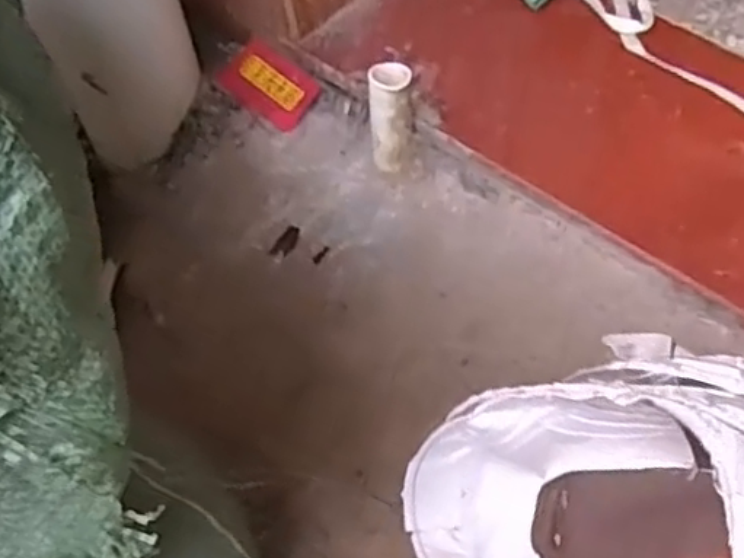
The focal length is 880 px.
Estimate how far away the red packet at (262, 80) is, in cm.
75.2
